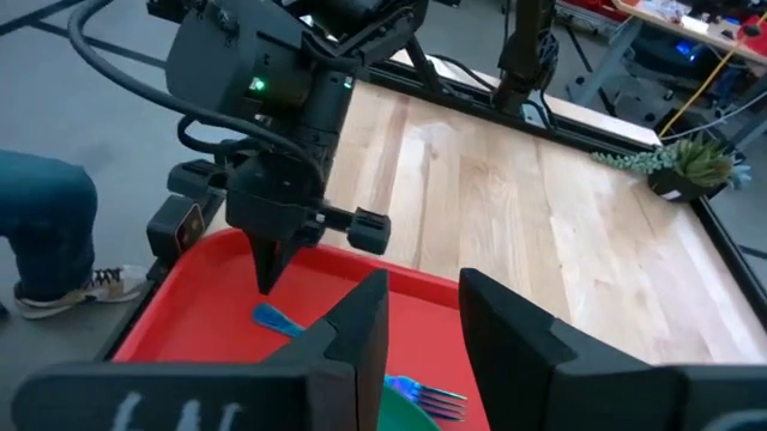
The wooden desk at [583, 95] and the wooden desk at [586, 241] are 2737 mm apart.
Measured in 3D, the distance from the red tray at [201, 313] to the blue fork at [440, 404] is 224 mm.
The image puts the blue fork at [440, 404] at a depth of 338 mm.
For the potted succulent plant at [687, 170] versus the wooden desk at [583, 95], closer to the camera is the potted succulent plant.
